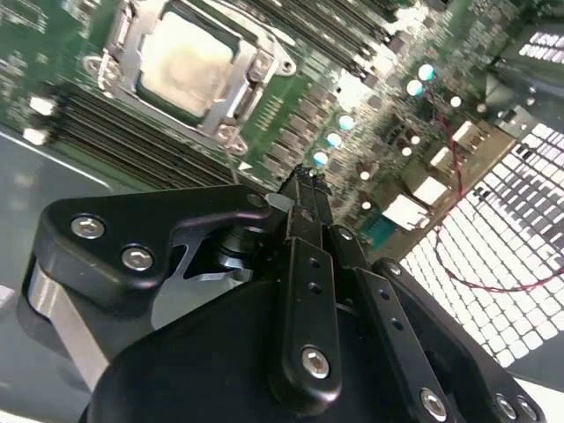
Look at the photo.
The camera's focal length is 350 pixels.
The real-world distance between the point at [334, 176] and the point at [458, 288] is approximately 3.9 inches.
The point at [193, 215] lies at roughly 3.5 inches from the camera.
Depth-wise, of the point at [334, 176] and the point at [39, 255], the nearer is the point at [39, 255].
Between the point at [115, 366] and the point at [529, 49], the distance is 8.5 inches.
